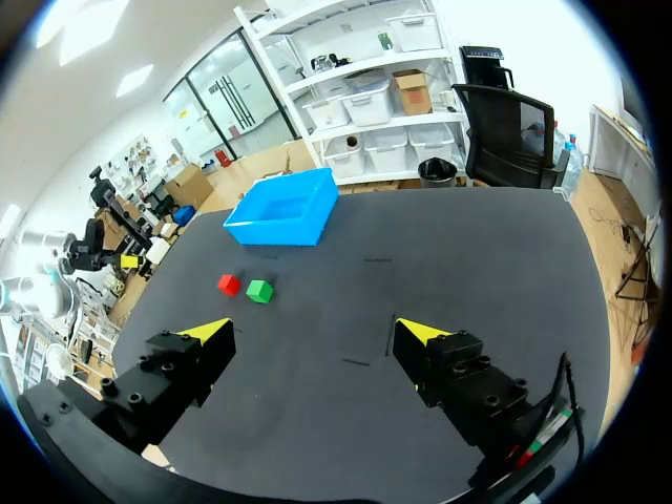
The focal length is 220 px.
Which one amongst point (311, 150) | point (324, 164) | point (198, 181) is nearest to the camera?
point (311, 150)

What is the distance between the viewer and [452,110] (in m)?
1.010

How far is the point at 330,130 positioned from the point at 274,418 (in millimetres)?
1543

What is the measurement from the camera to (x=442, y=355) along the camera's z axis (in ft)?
0.205

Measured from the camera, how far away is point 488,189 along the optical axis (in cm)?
33.8

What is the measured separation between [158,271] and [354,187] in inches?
58.06

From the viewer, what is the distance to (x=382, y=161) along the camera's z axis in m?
1.430

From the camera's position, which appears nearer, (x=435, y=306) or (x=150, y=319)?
(x=435, y=306)

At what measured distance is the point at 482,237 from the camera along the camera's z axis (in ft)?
0.930

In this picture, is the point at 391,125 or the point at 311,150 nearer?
the point at 391,125

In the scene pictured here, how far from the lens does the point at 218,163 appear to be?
157.89 inches

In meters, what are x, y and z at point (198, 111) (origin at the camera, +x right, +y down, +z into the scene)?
(-2.445, -2.626, 3.279)

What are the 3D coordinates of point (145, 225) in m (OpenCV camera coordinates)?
(-2.978, -0.336, 2.831)

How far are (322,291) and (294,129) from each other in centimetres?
353.9

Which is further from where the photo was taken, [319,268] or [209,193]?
[209,193]

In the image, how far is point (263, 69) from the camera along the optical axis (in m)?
2.536

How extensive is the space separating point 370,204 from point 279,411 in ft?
1.309

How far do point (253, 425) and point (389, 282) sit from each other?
28.8 centimetres

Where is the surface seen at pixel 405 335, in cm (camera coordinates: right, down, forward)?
(3.9, 4.3, 9.4)

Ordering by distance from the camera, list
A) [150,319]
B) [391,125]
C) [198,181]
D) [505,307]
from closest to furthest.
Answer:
[505,307] → [150,319] → [391,125] → [198,181]

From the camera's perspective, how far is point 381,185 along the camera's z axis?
5.255ft

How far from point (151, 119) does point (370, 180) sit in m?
5.110

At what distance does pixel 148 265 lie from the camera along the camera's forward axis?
2411 mm
